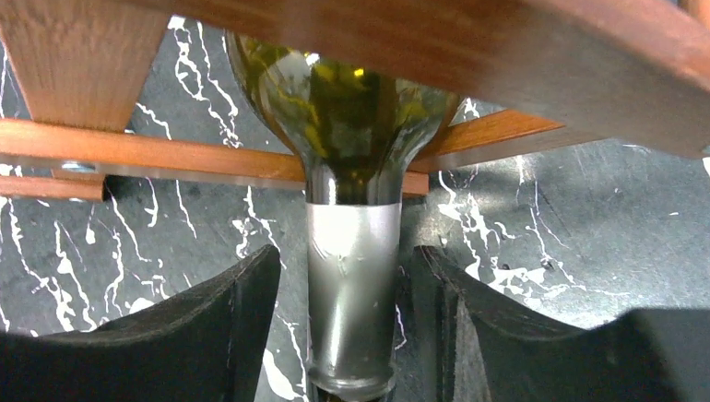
Compare the depth of the spot at pixel (560,360) and the wine bottle at (353,288); which is closer to the camera?
Answer:
the spot at pixel (560,360)
Is the spot at pixel (399,287) less than 34 cm from the camera?
Answer:
yes
So how far away from us is the spot at pixel (249,257) in this picture, in centimetres? Round it.
Answer:
13 cm
What distance is there between the wine bottle at (353,288) and the spot at pixel (28,271), in centimetres? Round it.
Answer:
20 cm
Estimate depth: the spot at pixel (492,363). Report lengths in centimetres. Round it.
Answer:
6 cm
If you measured from the camera, would the spot at pixel (56,301) or the spot at pixel (480,393) be closer?
Answer:
the spot at pixel (480,393)
